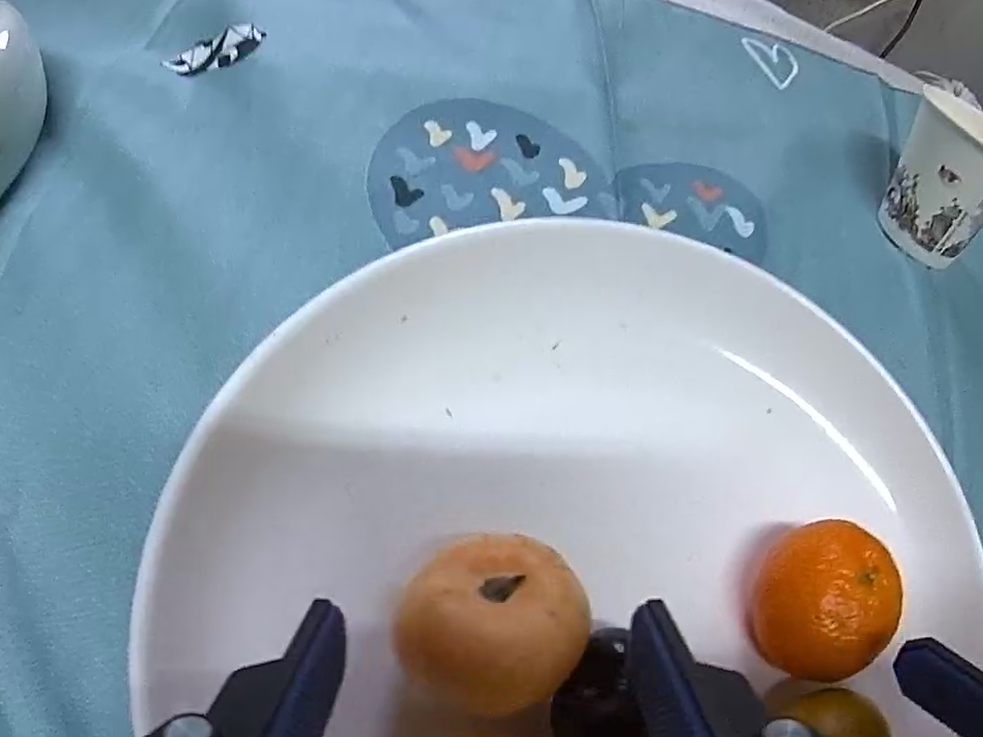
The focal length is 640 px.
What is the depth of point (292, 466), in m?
0.157
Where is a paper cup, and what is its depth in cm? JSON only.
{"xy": [950, 182], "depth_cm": 22.7}
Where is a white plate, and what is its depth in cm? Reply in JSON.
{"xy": [537, 373], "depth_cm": 19.1}
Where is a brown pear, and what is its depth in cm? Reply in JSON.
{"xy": [491, 626], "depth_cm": 13.1}
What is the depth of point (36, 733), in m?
0.124
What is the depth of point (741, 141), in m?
0.270
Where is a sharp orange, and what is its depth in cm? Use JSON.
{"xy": [828, 600], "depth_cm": 14.4}
